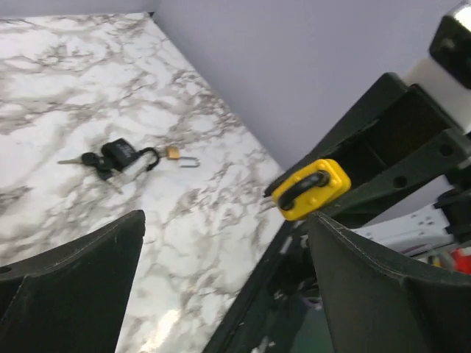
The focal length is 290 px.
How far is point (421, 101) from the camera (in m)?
0.199
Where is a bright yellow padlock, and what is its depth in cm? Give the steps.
Position in the image: (318, 196)
Edges: (299, 170), (321, 206)
Span in the image = sqrt((321 - 299)^2 + (206 - 170)^2) = 42 px
Actual span ≈ 2.9 cm
Depth = focal length * actual span / span in the image = 290 * 2.9 / 42 = 20.0 cm
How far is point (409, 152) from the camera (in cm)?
21.1
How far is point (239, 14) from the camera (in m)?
0.755
